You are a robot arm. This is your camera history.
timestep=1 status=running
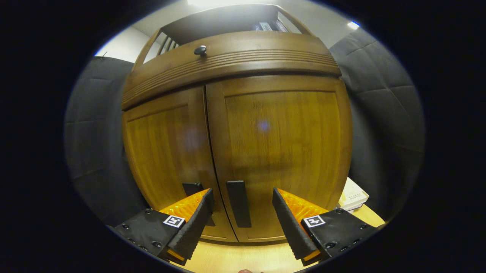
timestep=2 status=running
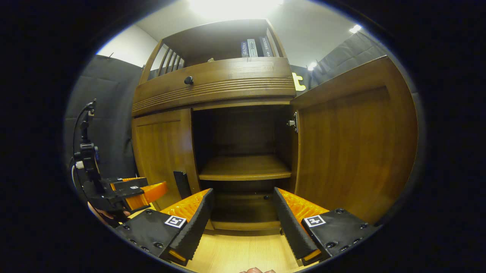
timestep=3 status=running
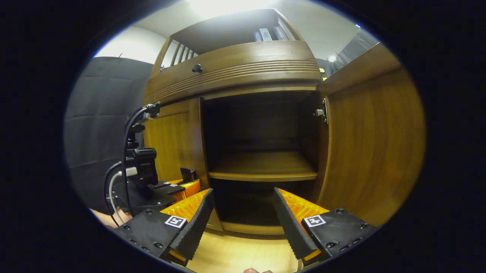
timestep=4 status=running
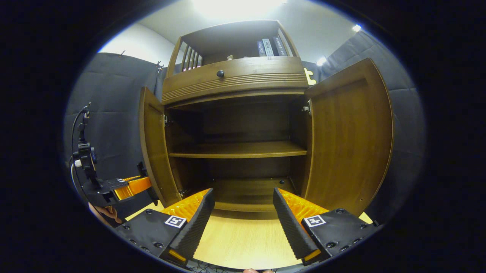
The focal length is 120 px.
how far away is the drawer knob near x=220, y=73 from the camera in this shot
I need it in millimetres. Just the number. 340
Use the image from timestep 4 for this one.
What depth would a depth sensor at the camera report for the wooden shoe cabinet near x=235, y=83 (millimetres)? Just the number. 354
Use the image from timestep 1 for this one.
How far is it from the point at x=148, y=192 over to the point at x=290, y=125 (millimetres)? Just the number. 409
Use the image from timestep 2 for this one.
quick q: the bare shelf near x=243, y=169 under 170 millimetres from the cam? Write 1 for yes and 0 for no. 0
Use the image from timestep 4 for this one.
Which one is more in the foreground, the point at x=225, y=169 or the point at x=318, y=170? point at x=318, y=170
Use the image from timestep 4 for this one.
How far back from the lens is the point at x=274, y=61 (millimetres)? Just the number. 324
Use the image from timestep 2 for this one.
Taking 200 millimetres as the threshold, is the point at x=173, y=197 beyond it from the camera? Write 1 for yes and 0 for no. 1
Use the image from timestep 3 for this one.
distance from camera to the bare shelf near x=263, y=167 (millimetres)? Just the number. 341
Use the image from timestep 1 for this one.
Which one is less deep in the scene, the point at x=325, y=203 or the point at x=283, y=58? point at x=283, y=58
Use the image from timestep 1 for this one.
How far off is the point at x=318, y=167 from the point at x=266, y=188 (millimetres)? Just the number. 109
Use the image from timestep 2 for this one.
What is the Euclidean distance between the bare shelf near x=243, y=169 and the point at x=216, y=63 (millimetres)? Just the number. 388
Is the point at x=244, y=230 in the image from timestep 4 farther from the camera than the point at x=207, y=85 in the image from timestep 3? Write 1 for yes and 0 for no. 1
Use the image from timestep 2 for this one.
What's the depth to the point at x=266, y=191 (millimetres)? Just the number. 699
